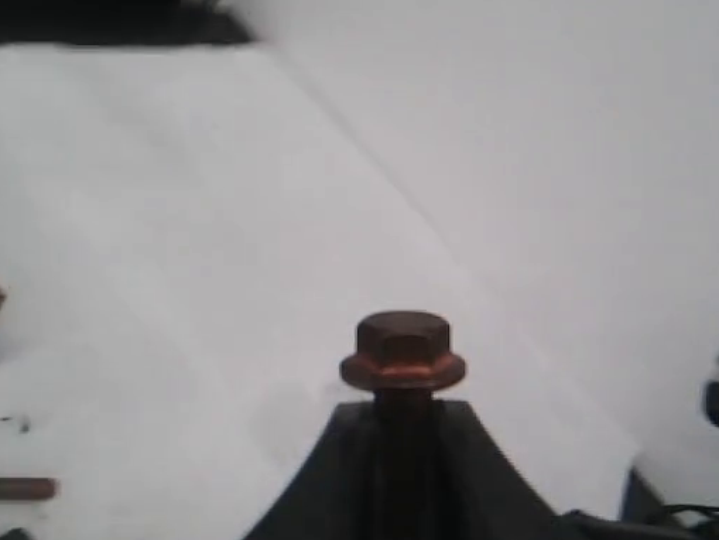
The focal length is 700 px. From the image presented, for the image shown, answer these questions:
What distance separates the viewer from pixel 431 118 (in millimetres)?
683

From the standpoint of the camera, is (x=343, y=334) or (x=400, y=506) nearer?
(x=400, y=506)

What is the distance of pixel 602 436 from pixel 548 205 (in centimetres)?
21.9

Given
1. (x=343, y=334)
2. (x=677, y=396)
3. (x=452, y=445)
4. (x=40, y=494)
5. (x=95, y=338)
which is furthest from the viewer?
(x=677, y=396)

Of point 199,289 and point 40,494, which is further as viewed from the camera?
point 199,289

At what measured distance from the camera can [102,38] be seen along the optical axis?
22.61 inches

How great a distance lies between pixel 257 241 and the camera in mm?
529

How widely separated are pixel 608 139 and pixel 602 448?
277mm

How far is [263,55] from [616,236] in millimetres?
394

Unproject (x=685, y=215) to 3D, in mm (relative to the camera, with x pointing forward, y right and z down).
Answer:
(577, 274, -46)

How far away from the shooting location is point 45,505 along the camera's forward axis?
32.8cm

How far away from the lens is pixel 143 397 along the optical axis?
39.2cm

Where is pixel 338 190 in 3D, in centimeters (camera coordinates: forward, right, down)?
(64.2, -1.9, -7.4)

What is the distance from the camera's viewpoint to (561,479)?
56.4 centimetres

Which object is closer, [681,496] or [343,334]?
[343,334]

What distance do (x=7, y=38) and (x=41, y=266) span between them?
8.02 inches

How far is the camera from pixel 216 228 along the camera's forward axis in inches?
20.14

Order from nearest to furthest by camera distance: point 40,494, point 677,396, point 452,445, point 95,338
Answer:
point 452,445, point 40,494, point 95,338, point 677,396

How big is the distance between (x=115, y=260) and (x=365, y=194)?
0.932 ft

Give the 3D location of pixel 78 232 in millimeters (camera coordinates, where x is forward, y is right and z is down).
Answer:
(435, -170, -23)

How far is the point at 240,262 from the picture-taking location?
1.655 feet

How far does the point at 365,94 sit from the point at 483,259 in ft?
0.686

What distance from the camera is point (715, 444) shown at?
2.088ft
